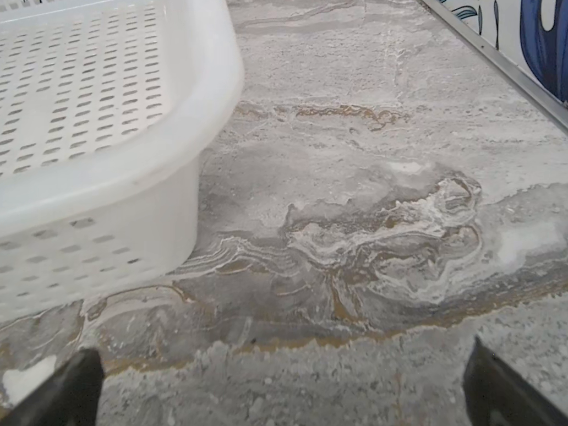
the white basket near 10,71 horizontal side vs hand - left
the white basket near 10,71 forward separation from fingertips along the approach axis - 23.5 centimetres
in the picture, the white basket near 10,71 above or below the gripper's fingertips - above
